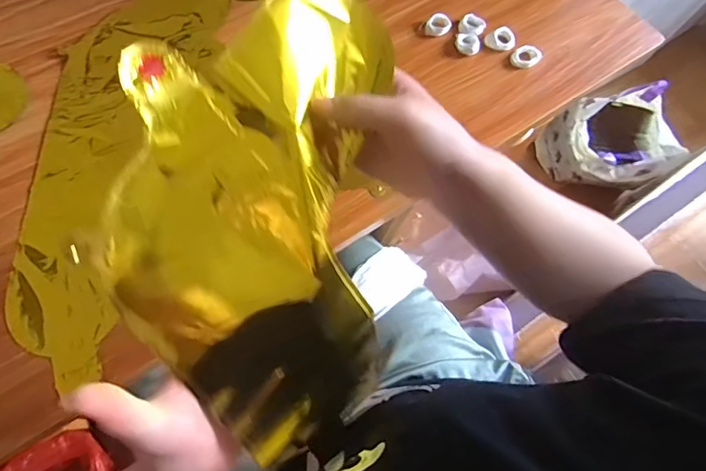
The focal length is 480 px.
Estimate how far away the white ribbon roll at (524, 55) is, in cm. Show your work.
Endpoints: (509, 57), (542, 57)
Actual size ≈ 4.0 cm
Size in the image = 542 − 509 = 33 px
Distance from the camera = focal length × actual size ÷ size in the image = 480 × 4.0 ÷ 33 = 58.2 cm
